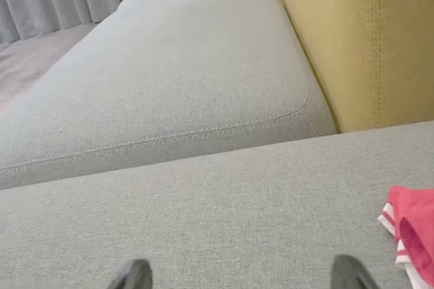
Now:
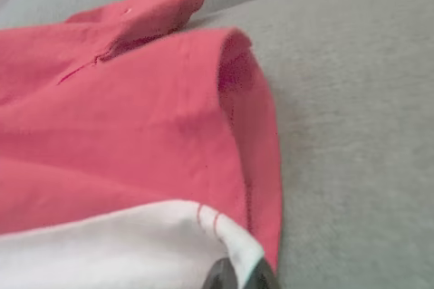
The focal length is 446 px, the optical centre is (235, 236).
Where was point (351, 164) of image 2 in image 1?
[234, 267]
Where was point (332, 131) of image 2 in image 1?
[228, 251]
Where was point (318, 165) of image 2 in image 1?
[219, 267]
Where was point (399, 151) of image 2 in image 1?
[256, 263]
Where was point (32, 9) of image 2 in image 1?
[21, 133]
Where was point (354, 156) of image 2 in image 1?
[236, 264]
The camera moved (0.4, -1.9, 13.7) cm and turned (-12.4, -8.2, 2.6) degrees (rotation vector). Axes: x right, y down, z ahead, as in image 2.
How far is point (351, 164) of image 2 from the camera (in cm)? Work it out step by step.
Match in image 1: (234, 267)
Lens distortion: small
Corrected for the turn = (234, 267) rotated by (12.4, 8.2, -2.6) degrees = (298, 168)
Disparity in x = 298 - 351 = -53 px
Pixels from centre = 298 - 235 = 63 px
Depth = (focal length * move right - pixels from centre * move ahead) / disparity = (446 * 0.4 - 63 * 13.7) / (-53) = (178.4 - 863.1) / (-53) = -684.7 / (-53) = 12.9 cm
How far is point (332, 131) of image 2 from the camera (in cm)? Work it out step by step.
Match in image 1: (228, 251)
Lens distortion: small
Corrected for the turn = (228, 251) rotated by (12.4, 8.2, -2.6) degrees = (291, 152)
Disparity in x = 291 - 332 = -41 px
Pixels from centre = 291 - 235 = 56 px
Depth = (focal length * move right - pixels from centre * move ahead) / disparity = (446 * 0.4 - 56 * 13.7) / (-41) = (178.4 - 767.2) / (-41) = -588.8 / (-41) = 14.4 cm
